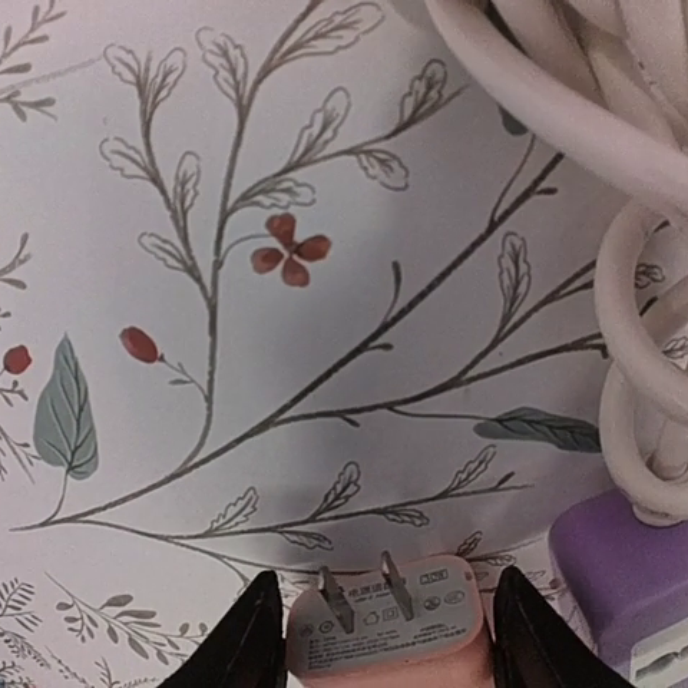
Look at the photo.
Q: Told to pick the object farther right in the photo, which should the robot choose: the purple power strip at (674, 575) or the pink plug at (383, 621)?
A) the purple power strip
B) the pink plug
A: A
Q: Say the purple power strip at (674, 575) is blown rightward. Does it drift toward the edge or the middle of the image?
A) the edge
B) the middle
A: A
